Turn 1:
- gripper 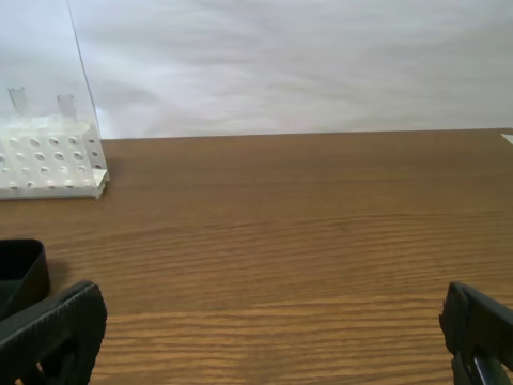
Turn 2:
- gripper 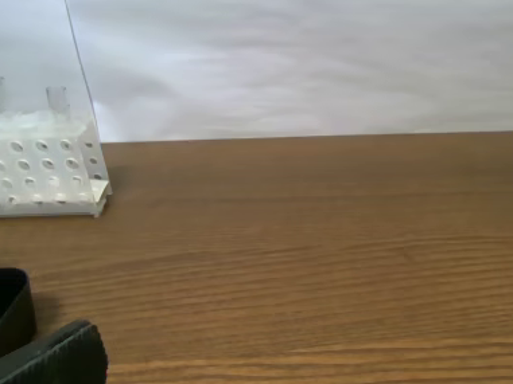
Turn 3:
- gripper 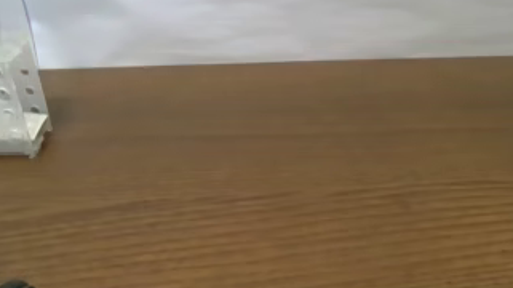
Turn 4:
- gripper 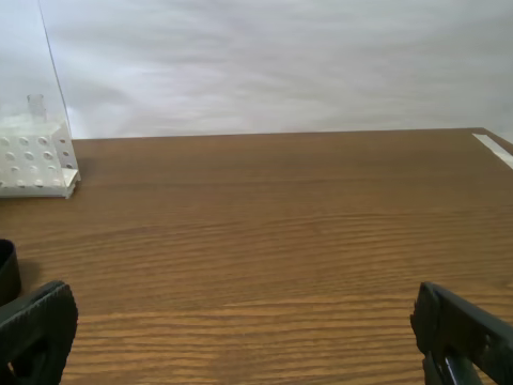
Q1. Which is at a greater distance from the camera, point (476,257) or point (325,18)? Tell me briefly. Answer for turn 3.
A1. Point (325,18), I'd say.

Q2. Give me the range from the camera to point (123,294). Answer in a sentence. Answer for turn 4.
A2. I'd estimate 314 mm.

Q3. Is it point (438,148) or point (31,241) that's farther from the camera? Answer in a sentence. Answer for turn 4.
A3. Point (438,148) is further away.

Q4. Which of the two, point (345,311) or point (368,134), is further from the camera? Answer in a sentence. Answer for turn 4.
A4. Point (368,134) sits farther back.

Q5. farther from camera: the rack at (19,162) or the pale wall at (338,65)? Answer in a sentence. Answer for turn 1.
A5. The more distant is the pale wall.

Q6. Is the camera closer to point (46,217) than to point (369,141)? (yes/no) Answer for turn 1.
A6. yes

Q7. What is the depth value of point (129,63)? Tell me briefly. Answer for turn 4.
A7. Around 545 mm.

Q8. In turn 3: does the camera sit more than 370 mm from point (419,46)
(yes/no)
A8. yes

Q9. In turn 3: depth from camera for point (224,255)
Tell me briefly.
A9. Maybe 357 mm.

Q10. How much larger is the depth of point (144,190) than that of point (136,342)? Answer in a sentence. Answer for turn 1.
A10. It's 195 mm deeper.

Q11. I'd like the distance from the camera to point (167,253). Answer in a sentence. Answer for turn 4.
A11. It's 365 mm away.

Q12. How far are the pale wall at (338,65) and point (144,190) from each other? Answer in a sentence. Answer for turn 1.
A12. My estimate is 370 mm.

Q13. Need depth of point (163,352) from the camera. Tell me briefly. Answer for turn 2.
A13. Roughly 315 mm.

